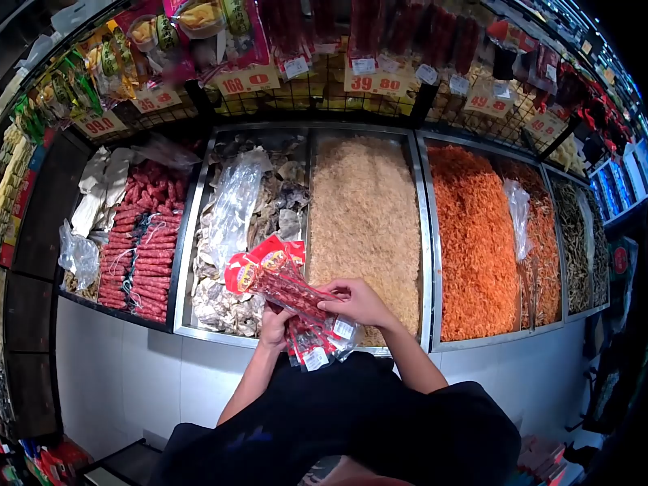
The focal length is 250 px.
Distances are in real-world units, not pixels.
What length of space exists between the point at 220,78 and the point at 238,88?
76 mm

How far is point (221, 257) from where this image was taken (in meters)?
0.581

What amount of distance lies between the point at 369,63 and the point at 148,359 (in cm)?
223.2

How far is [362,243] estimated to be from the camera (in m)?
0.687

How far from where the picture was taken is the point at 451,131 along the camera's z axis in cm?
90.2

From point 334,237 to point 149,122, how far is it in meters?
0.945

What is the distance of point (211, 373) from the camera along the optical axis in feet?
4.827

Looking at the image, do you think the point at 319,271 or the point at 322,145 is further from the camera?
the point at 322,145

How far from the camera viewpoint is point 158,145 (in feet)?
2.625

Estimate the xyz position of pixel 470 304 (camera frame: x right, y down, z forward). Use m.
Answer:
(0.496, 0.199, 0.709)

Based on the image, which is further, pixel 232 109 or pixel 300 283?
pixel 232 109

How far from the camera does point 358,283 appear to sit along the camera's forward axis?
1.472 feet

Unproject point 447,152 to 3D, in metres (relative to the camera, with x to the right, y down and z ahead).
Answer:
(0.505, -0.353, 0.859)

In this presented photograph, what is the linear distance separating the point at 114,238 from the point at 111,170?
0.380m

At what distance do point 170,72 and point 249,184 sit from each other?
363 millimetres

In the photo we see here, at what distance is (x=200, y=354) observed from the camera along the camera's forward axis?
1496 mm

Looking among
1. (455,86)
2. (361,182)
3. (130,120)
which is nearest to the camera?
(455,86)

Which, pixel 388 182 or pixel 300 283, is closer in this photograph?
pixel 300 283

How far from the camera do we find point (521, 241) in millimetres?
733

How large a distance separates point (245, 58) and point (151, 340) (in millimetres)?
1940

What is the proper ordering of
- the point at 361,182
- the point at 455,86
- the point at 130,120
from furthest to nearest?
the point at 130,120, the point at 361,182, the point at 455,86

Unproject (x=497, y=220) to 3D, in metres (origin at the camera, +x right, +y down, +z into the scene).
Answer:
(0.617, -0.077, 0.720)

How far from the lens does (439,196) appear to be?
2.652 feet
